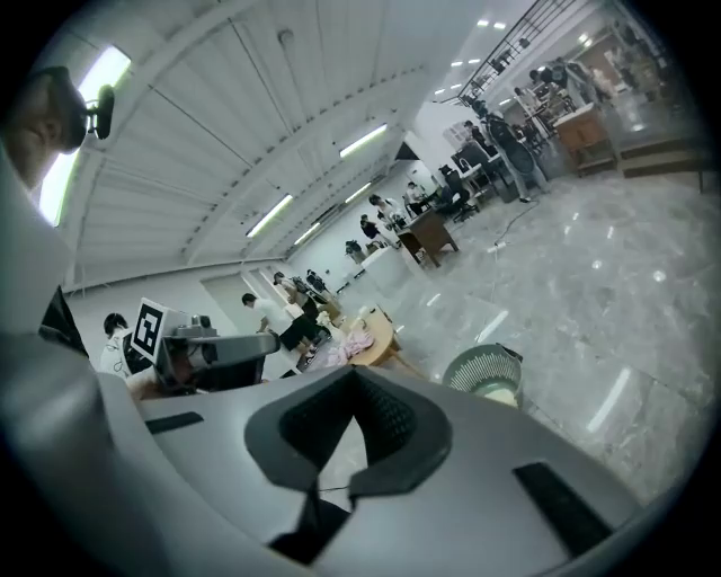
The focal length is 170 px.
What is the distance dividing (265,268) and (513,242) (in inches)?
218.67

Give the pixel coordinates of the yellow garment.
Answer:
(496, 392)

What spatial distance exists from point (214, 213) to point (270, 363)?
2.609 metres

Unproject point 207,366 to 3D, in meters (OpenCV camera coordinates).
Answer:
(-0.169, 0.093, 0.145)

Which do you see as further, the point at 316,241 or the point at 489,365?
the point at 316,241

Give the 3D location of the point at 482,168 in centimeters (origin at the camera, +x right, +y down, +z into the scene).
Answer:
(270.4, -251.1, 276.5)

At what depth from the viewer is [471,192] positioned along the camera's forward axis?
328.4 centimetres

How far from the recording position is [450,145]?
348.4 cm

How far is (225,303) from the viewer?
9.517 feet

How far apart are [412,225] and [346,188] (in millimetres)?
3243

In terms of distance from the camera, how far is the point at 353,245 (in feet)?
15.094

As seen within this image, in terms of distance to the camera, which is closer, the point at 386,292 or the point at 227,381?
the point at 227,381

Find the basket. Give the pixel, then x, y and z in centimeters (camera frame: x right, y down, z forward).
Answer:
(484, 366), at (63.5, 40.9, 68.5)

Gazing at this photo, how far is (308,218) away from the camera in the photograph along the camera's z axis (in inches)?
185.02

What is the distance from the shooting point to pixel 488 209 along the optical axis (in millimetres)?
2678

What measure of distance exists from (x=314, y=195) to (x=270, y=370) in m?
4.122

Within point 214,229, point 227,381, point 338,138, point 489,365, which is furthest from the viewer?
point 338,138

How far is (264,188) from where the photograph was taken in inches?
105.12

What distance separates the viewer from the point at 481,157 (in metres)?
2.684
